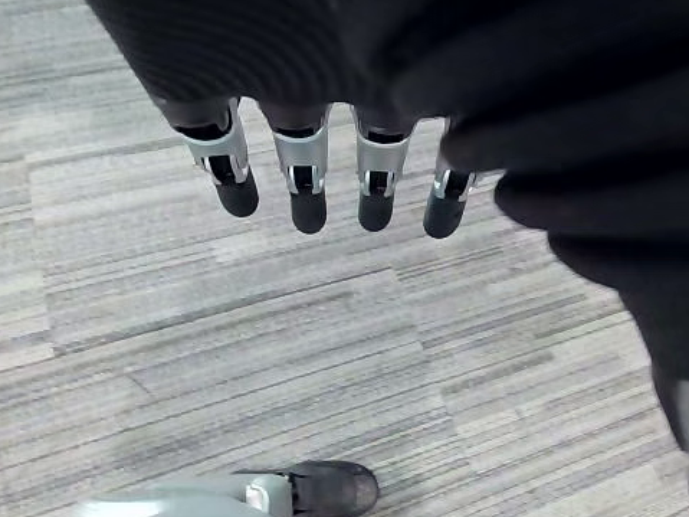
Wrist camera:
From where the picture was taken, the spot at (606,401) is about 57 cm away.
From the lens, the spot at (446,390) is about 57 cm away.
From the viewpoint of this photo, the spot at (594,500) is 53 cm away.
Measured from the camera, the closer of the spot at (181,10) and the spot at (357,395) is the spot at (181,10).
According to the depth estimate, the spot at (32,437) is 55 cm from the camera.
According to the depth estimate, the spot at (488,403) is 56 cm from the camera.
